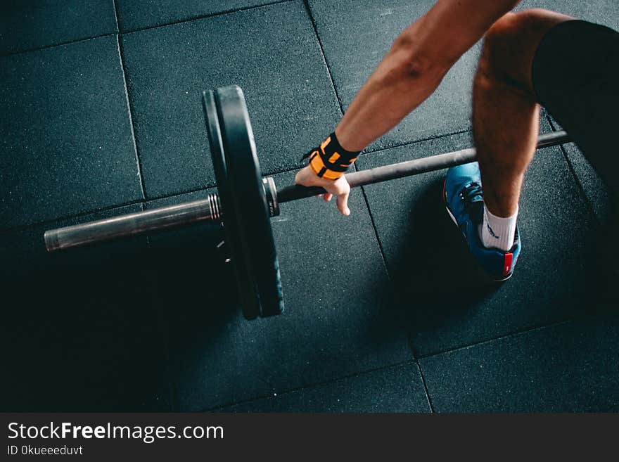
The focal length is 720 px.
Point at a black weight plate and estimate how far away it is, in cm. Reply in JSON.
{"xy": [248, 197], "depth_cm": 130.4}
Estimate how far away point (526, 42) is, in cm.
138.8
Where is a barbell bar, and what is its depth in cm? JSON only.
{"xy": [248, 202], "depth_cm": 130.5}
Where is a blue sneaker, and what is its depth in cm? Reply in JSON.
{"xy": [473, 216], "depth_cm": 177.3}
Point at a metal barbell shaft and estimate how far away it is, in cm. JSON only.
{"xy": [283, 195], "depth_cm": 151.5}
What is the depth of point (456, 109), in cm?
200.4
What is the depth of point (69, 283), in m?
1.835
